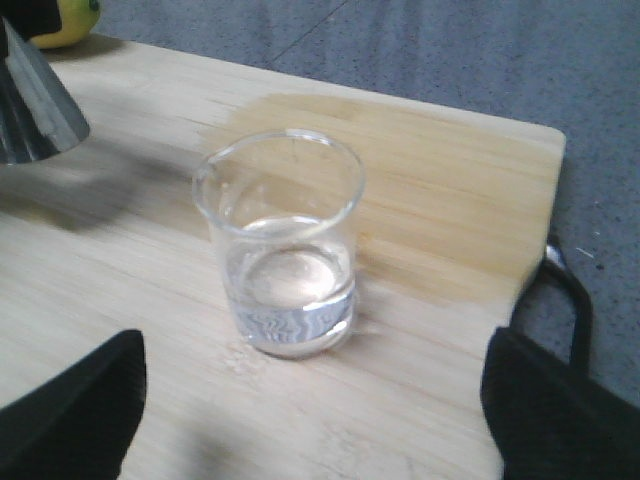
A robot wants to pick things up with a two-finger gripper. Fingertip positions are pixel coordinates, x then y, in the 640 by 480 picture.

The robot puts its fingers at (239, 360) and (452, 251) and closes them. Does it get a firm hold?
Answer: No

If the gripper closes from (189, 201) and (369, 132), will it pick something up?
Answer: No

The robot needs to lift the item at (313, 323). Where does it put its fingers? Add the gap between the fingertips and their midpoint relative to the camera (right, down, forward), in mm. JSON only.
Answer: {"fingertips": [[192, 289], [383, 168]], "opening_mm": 88, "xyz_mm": [-8, -3, 171]}

